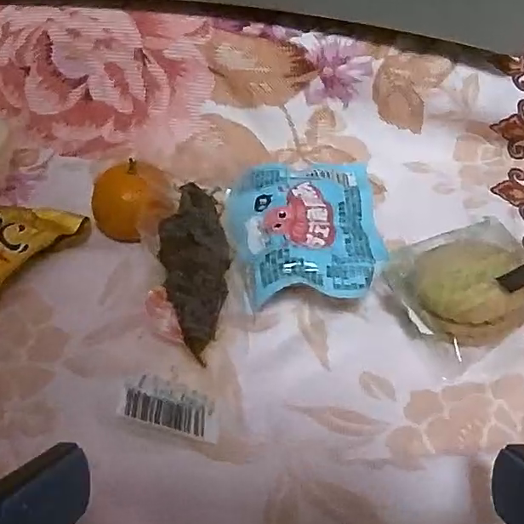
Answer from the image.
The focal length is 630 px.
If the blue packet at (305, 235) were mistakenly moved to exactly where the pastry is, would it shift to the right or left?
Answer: right
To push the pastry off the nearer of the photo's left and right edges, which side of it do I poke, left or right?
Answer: left
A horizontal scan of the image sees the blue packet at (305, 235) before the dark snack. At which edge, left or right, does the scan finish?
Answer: left
